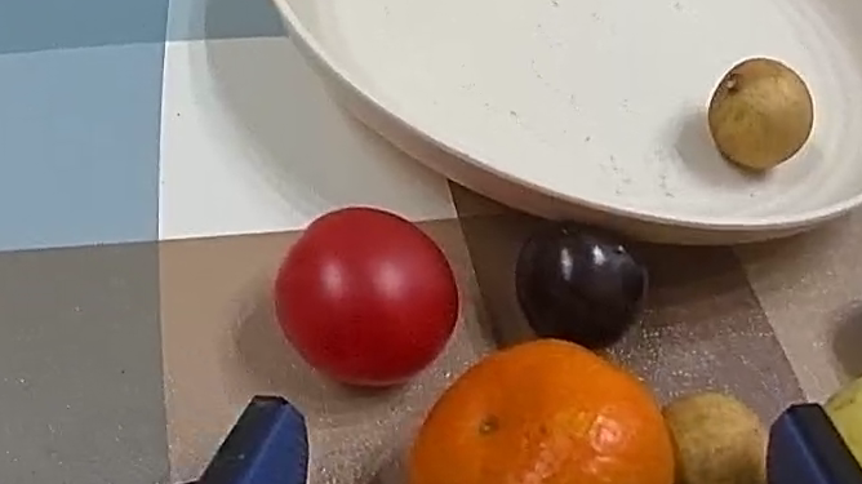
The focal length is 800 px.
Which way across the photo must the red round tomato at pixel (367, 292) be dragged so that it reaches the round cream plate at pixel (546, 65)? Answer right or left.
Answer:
Right.
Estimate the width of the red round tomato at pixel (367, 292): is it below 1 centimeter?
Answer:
No.
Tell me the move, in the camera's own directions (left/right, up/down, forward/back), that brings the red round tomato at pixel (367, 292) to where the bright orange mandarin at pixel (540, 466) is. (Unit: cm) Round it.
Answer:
Right 3 centimeters / down 2 centimeters / back 2 centimeters.
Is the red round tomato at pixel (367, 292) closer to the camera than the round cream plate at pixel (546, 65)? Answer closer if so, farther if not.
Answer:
Closer.
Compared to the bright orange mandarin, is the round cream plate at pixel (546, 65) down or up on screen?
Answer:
Up.
